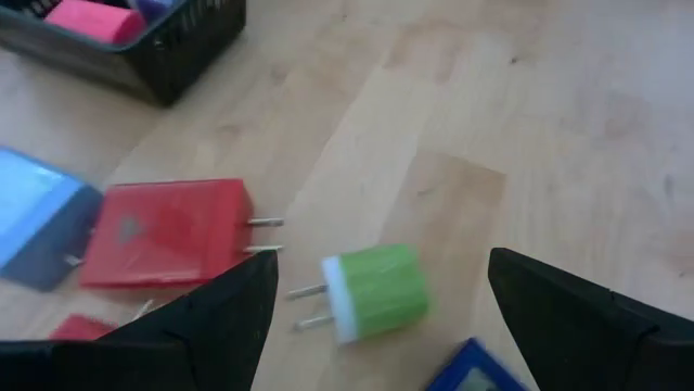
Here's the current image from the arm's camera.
fingertip distance (the red block @ column 166, row 232)	0.09 m
lateral and vertical TCP move to the green plug	0.00 m left, 0.02 m down
L/R of the light-blue block @ column 35, row 222 w.r.t. gripper	left
TCP approach distance the light-blue block @ column 35, row 222	0.03 m
